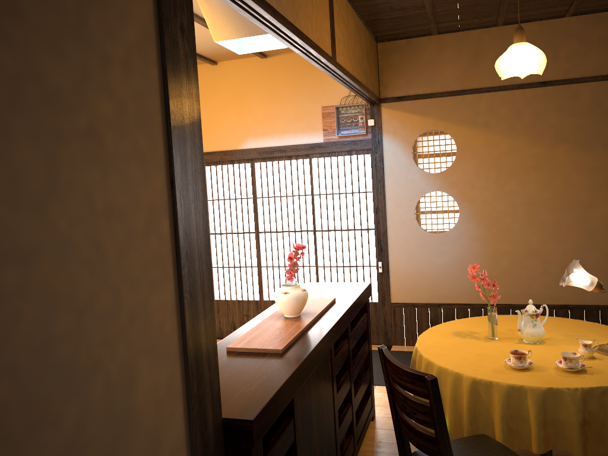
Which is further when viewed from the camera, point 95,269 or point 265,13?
point 265,13

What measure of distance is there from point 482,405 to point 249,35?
2.75 meters

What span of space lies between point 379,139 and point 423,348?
2.64 meters

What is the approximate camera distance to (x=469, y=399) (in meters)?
2.62

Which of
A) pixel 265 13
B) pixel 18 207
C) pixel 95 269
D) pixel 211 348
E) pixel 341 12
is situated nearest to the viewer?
pixel 18 207

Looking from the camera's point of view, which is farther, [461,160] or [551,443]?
[461,160]

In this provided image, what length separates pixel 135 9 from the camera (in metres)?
1.36

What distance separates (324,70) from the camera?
350 centimetres

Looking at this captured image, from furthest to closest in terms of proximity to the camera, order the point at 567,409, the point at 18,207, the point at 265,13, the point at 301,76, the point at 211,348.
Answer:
1. the point at 301,76
2. the point at 567,409
3. the point at 265,13
4. the point at 211,348
5. the point at 18,207

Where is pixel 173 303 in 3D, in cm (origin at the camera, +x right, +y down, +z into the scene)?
(-36, 25, 147)

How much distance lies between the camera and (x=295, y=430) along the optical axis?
2114 millimetres

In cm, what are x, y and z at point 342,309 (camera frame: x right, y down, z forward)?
(22, 55, 303)

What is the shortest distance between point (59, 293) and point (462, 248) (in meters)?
4.51

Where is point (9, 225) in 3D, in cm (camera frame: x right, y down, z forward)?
(-54, 2, 96)

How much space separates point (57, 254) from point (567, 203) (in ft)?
15.5

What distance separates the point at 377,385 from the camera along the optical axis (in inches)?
171

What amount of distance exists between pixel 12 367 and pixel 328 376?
1874 millimetres

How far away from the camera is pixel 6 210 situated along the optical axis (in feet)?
3.13

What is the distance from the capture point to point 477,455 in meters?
2.28

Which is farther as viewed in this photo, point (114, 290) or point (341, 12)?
point (341, 12)

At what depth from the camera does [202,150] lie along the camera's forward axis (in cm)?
164

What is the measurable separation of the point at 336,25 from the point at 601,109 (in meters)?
2.69

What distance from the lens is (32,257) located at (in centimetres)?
100
